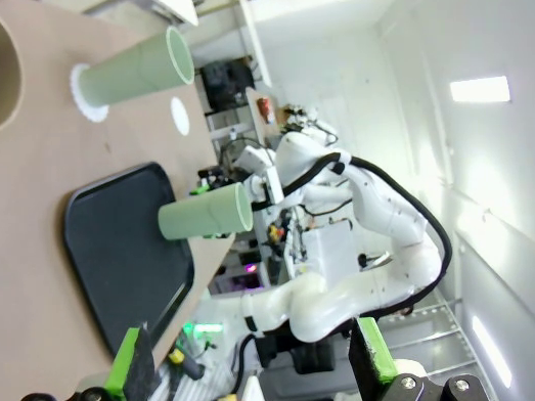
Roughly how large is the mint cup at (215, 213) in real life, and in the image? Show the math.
Actual size ~ 17.2 cm
Opposite edges: (159, 227), (249, 205)
Size in the image = sqrt((249 - 159)**2 + (227 - 205)**2) = 93 px
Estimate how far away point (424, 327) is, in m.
3.717
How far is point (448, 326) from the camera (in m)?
3.611
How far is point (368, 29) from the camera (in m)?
4.371
